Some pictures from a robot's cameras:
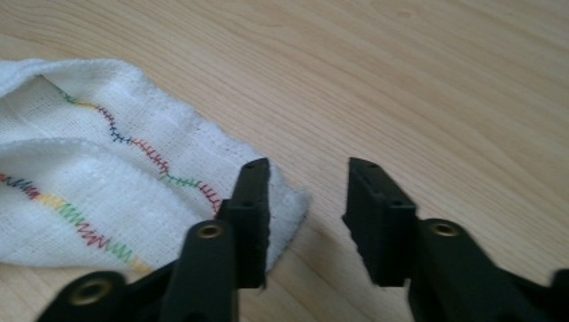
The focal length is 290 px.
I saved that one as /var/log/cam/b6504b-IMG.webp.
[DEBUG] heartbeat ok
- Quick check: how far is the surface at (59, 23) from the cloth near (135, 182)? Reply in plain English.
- A string stretched from the surface at (59, 23) to the cloth near (135, 182) would measure 14.6 centimeters.
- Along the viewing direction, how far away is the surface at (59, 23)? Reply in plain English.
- As far as I can tell, the surface at (59, 23) is 17.0 centimeters from the camera.
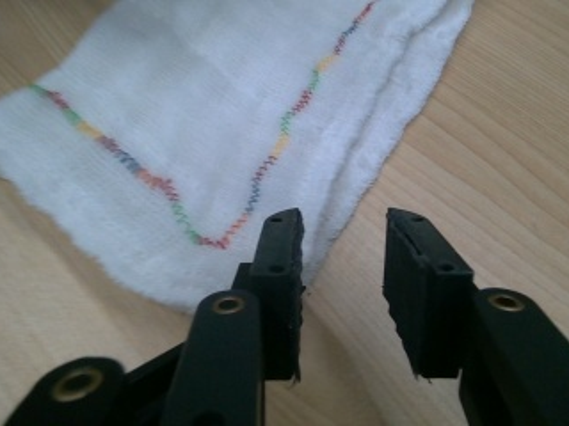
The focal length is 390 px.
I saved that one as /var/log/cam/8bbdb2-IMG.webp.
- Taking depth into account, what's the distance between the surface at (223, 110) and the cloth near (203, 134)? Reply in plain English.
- In the real scene, the surface at (223, 110) and the cloth near (203, 134) are separated by 1.4 centimeters, point to point.
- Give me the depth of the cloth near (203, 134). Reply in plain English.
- From where the picture was taken, the cloth near (203, 134) is about 16.2 centimeters away.
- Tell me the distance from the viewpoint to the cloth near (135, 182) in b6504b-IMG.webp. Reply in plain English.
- The picture puts the cloth near (135, 182) in b6504b-IMG.webp at a depth of 9.1 centimeters.
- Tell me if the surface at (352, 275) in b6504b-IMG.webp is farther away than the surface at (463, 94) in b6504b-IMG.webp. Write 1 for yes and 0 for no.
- 0
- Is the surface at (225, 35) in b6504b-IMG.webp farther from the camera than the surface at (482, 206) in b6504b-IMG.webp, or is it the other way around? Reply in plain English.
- As for the surface at (225, 35) in b6504b-IMG.webp and the surface at (482, 206) in b6504b-IMG.webp, the farther away is the surface at (225, 35) in b6504b-IMG.webp.
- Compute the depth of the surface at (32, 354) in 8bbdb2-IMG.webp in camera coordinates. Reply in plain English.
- The camera is separated from the surface at (32, 354) in 8bbdb2-IMG.webp by 12.3 centimeters.
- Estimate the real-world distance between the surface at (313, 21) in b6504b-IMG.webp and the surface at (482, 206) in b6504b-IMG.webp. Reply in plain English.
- From the surface at (313, 21) in b6504b-IMG.webp to the surface at (482, 206) in b6504b-IMG.webp it is 14.2 centimeters.
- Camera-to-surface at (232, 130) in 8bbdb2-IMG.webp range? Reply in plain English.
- Seen from the camera, the surface at (232, 130) in 8bbdb2-IMG.webp lies at a depth of 16.3 centimeters.
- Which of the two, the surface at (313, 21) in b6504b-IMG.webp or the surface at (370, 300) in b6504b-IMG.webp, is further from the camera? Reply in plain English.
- Comparing how far the surface at (313, 21) in b6504b-IMG.webp and the surface at (370, 300) in b6504b-IMG.webp are from the camera, the farther is the surface at (313, 21) in b6504b-IMG.webp.
